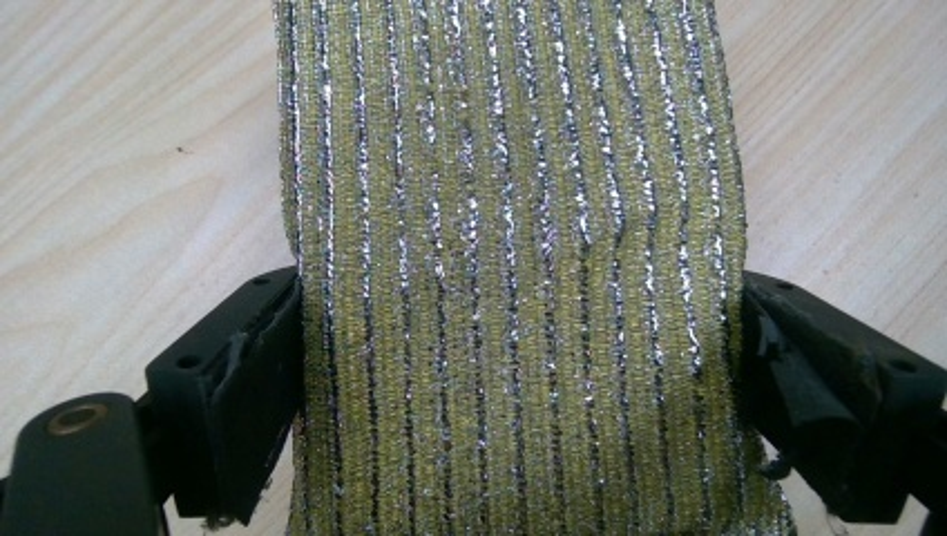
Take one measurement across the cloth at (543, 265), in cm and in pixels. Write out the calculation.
Real size ≈ 7.5 cm
Edges: (301, 273), (743, 260)
Size in pixels = √((743 - 301)² + (273 - 260)²) = 442 px
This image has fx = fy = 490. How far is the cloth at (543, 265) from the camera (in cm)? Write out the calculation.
Depth = focal length × real size / size in pixels = 490 × 7.5 / 442 = 8.3 cm
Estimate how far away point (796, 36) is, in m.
0.14
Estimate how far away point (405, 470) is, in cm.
7.8
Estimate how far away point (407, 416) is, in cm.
7.9
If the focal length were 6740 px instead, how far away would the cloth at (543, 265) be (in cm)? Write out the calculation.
Depth = focal length × real size / size in pixels = 6740 × 7.5 / 442 = 114.4 cm
